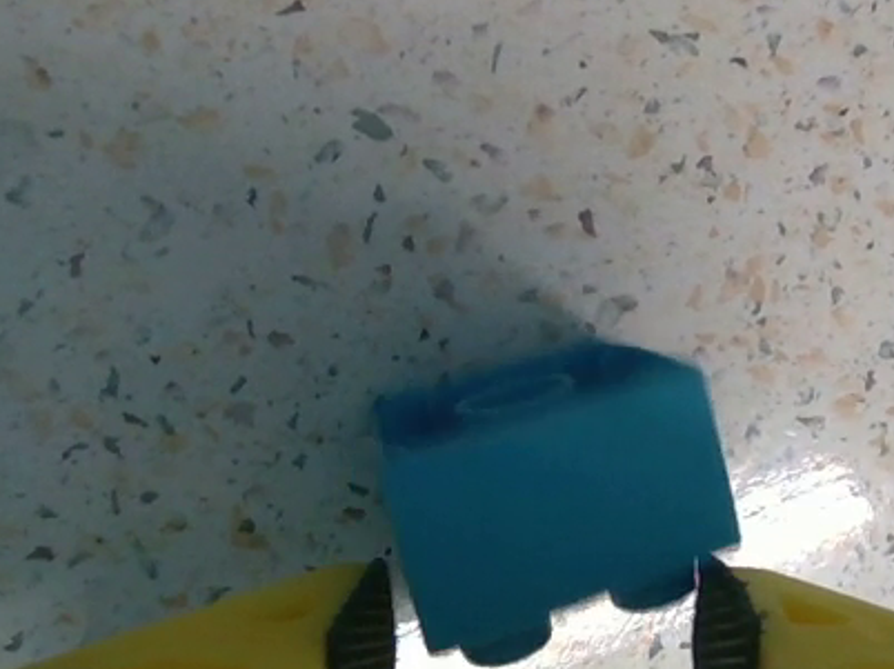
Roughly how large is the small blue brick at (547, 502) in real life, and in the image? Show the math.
Physical size: about 3.3 cm
Edges: (396, 543), (721, 456)
Apparent size = sqrt((721 - 396)^2 + (543 - 456)^2) = 336 px
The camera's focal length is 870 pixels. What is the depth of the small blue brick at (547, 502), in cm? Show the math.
Depth = focal length * physical size / apparent size = 870 * 3.3 / 336 = 8.5 cm
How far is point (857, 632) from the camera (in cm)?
7.3
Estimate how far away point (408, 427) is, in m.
0.095
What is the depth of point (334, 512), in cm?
10.8
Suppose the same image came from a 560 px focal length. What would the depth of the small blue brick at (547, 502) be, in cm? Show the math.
Depth = focal length * physical size / apparent size = 560 * 3.3 / 336 = 5.5 cm
